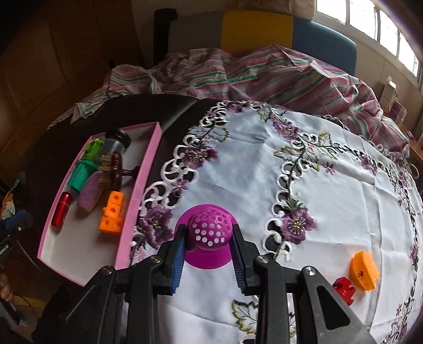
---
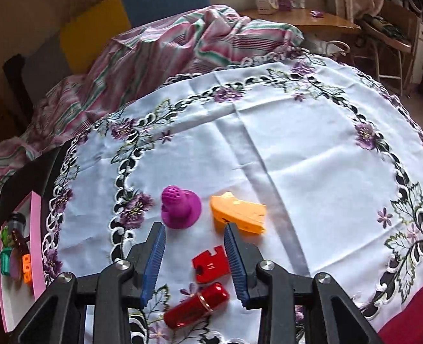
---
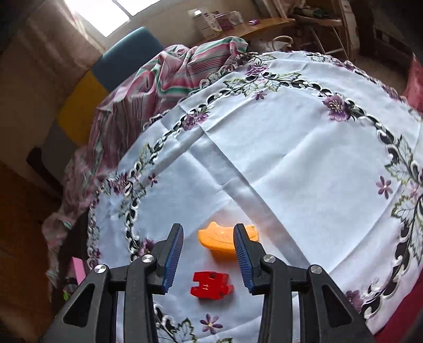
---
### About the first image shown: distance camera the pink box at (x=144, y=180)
9.1 in

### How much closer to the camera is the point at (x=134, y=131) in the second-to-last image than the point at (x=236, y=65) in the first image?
6.0 in

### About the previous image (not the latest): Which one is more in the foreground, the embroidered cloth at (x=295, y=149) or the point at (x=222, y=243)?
The point at (x=222, y=243)

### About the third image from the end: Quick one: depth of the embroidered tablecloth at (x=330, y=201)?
8.3 in

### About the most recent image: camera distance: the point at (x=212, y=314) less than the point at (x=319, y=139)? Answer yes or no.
Yes

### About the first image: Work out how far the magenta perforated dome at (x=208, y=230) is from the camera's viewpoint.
3.8 in

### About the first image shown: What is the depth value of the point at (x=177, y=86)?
21.6 in

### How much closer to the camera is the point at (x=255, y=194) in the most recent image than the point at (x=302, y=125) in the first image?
4.9 in

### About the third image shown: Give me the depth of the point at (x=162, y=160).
12.4 in

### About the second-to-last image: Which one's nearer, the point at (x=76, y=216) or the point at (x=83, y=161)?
The point at (x=76, y=216)

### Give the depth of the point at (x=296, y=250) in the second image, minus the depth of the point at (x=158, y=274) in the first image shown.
4.8 in

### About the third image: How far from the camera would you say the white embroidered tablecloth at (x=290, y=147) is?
7.7 in

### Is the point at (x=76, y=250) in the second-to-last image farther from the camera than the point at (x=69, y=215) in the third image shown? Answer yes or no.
No

